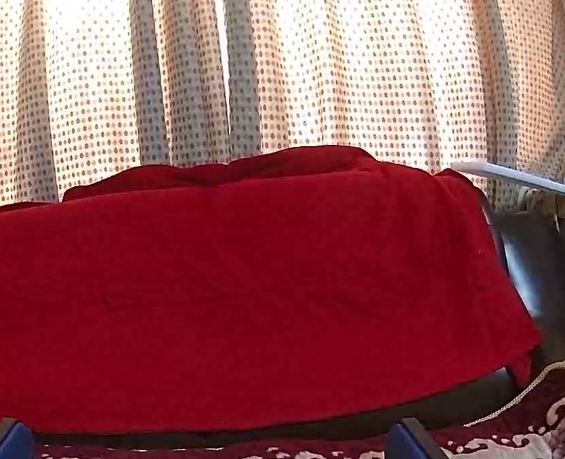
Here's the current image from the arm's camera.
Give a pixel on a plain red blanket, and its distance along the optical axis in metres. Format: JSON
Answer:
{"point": [242, 296], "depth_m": 0.810}
